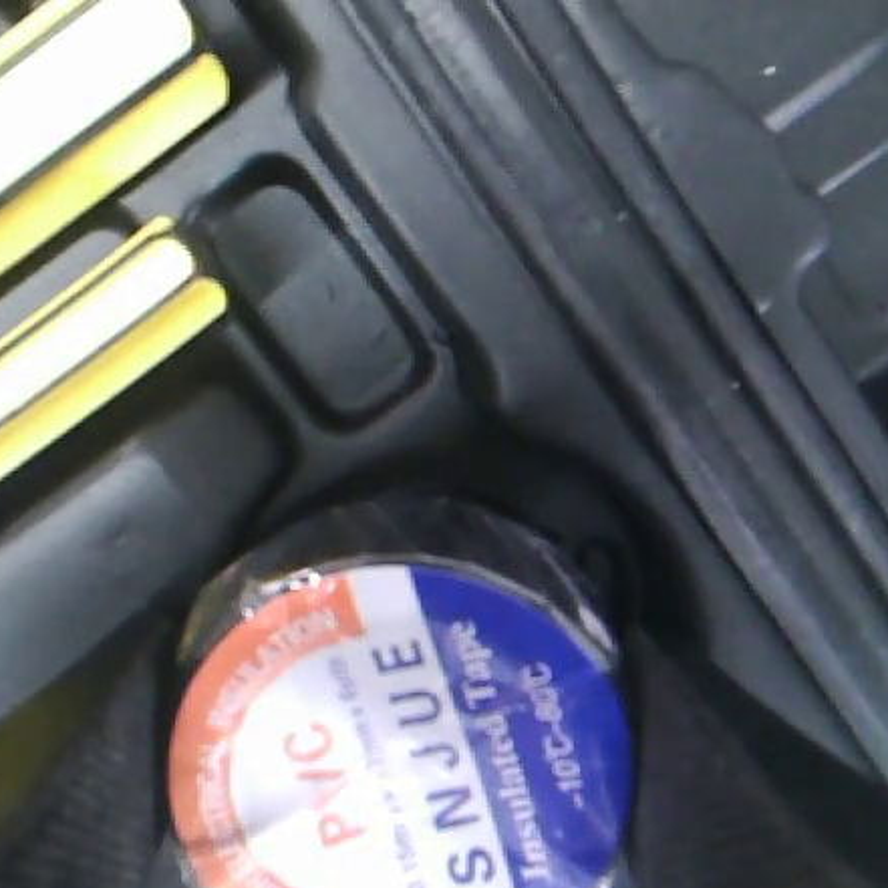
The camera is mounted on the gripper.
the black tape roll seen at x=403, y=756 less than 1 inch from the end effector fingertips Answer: Yep.
